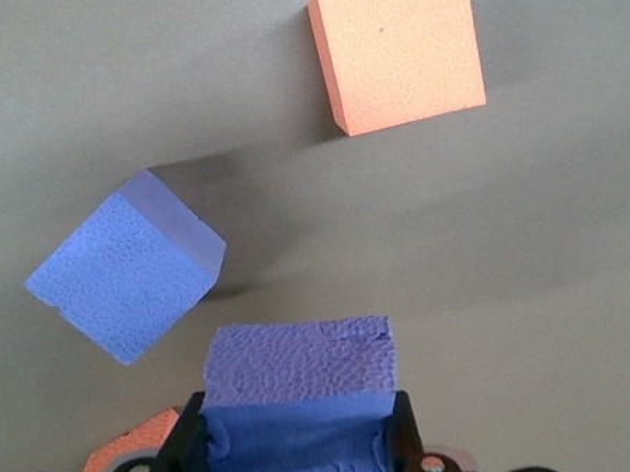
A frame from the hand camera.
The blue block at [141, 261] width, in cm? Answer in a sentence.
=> Width-wise, the blue block at [141, 261] comes in at 7.4 centimetres.
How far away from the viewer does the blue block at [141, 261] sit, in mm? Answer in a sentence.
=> Seen from the camera, the blue block at [141, 261] lies at a depth of 235 millimetres.
